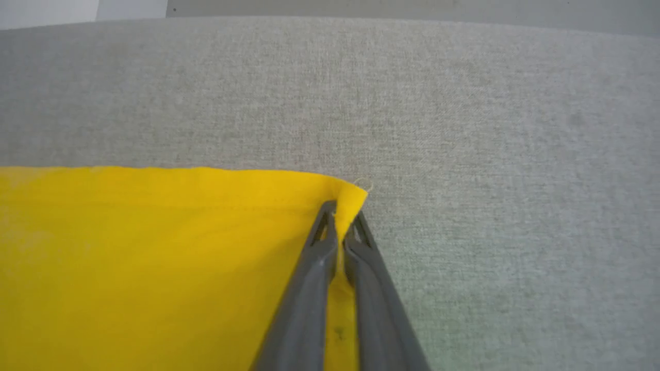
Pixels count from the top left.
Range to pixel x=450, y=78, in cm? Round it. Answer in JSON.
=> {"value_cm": 13}
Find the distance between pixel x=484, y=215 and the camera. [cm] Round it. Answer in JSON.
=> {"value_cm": 11}
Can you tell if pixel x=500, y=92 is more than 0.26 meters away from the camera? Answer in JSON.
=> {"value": false}
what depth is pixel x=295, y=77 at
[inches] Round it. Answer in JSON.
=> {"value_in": 5}
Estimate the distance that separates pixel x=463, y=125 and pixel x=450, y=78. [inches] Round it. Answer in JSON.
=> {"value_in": 1}
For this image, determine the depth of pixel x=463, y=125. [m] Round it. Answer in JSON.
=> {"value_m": 0.12}
